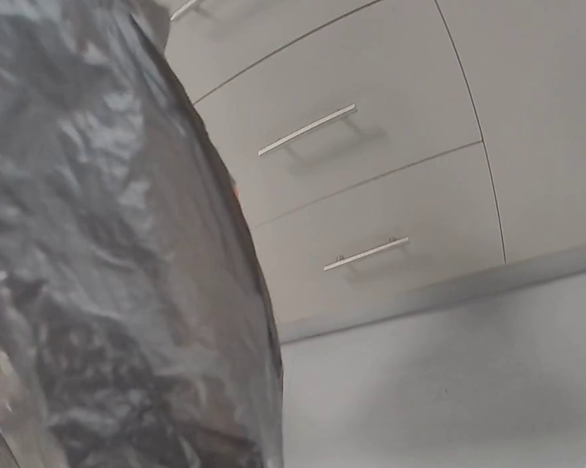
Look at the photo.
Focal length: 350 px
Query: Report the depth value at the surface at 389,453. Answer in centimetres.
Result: Roughly 47.6 centimetres.
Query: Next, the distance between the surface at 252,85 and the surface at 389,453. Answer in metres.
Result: Looks like 0.594 metres.
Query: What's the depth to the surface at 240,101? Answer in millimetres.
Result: Estimated at 506 millimetres.
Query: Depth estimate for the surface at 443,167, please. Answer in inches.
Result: Roughly 20.2 inches.
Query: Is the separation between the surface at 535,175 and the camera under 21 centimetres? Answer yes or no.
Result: No.
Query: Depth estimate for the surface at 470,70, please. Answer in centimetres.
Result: It's roughly 44.1 centimetres from the lens.
